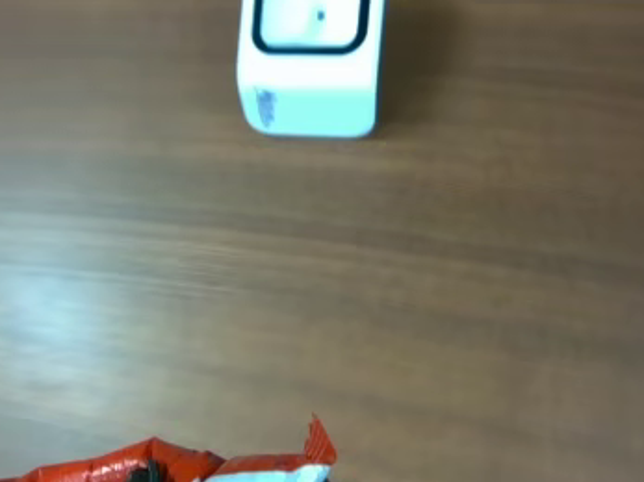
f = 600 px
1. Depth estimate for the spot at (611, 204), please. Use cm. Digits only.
40.4
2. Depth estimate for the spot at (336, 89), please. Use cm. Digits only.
38.8
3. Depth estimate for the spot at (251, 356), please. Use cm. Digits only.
38.8
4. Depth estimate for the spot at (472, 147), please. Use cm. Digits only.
42.6
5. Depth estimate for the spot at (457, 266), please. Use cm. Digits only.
39.8
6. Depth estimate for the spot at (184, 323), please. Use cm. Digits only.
40.0
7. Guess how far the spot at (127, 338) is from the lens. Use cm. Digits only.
39.9
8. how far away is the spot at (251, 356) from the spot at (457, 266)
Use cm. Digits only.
14.4
